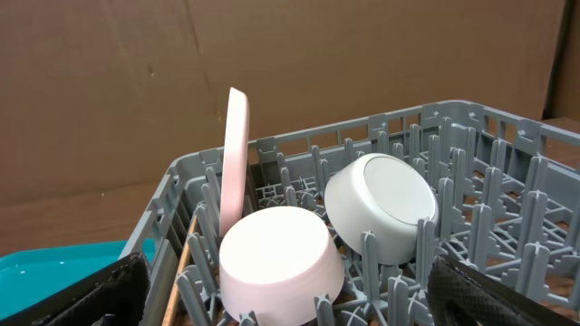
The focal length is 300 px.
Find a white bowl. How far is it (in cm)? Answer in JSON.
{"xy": [379, 197], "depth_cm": 26.6}
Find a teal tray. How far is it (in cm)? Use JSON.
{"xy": [41, 271], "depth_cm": 41.8}
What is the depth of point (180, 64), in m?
0.544
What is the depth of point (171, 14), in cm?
50.8
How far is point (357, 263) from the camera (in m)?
0.282
